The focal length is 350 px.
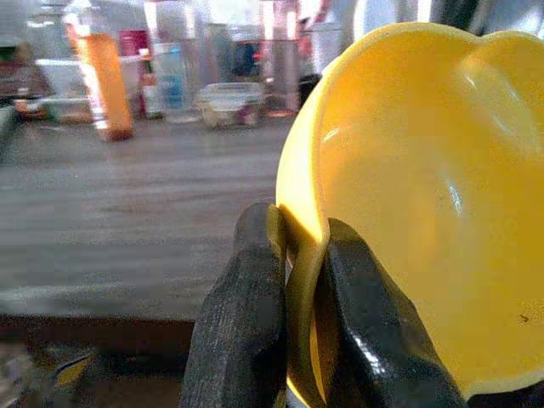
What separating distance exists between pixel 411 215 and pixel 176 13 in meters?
0.590

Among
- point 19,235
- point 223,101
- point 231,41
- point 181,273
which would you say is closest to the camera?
point 181,273

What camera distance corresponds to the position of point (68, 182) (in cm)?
39.2

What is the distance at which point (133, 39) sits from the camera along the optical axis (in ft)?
2.242

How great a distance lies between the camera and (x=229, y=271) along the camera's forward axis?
68 millimetres

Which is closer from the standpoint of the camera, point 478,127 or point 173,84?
point 478,127

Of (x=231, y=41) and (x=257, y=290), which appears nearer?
(x=257, y=290)

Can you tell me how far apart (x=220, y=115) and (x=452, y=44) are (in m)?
0.480

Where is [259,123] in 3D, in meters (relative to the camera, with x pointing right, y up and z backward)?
(-0.029, 0.140, -0.624)

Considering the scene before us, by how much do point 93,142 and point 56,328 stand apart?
14.92 inches

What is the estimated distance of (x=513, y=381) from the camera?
0.110 meters

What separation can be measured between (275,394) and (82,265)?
0.237 metres

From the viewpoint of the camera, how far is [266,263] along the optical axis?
6.7cm

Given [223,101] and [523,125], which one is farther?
[223,101]

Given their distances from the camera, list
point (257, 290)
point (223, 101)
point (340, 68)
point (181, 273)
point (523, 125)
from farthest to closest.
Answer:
point (223, 101), point (181, 273), point (523, 125), point (340, 68), point (257, 290)

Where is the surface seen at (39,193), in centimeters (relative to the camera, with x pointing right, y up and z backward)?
(-25.4, 0.8, -36.7)

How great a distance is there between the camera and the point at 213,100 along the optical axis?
0.558 meters

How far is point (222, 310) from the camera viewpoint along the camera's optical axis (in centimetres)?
6.1

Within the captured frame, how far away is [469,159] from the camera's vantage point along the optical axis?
0.153m

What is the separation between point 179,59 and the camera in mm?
618

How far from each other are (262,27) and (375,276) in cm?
65.6

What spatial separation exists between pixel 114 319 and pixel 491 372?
212 millimetres

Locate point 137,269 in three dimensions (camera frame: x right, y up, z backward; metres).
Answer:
(-0.099, -0.050, -0.246)
